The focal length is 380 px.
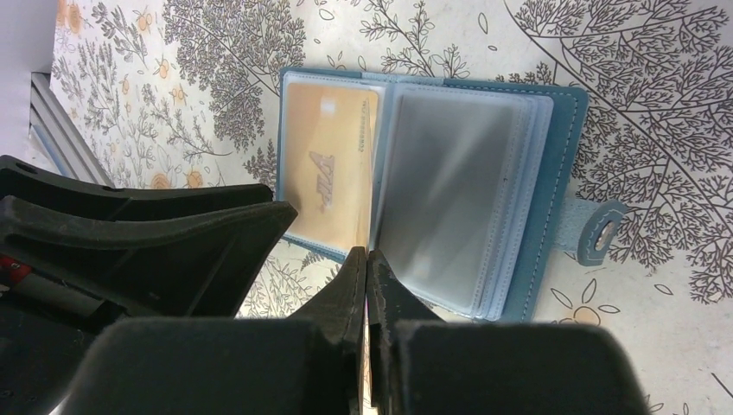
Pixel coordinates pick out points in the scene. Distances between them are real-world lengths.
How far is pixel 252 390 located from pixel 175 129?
1.032ft

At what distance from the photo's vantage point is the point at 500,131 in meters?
0.15

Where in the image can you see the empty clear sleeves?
(449, 189)

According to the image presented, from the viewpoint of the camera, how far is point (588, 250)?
145 mm

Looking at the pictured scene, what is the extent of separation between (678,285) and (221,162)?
0.26m

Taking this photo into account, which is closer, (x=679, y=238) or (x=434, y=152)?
(x=679, y=238)

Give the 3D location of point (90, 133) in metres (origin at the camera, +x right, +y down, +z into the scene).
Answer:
(-0.296, -0.083, 0.391)

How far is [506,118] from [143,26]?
1.010 feet

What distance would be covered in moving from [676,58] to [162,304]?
0.710 feet

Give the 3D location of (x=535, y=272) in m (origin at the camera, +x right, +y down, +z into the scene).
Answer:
(0.069, 0.025, 0.155)

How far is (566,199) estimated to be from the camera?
146 millimetres

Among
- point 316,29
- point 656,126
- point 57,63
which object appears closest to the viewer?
point 656,126

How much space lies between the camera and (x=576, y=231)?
0.14 metres

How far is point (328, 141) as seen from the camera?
196 millimetres

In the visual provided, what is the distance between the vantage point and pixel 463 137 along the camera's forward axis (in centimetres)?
15.7

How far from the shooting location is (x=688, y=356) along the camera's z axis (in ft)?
0.43

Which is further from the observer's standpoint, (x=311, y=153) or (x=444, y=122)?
(x=311, y=153)

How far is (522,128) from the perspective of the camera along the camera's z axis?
14.4 cm
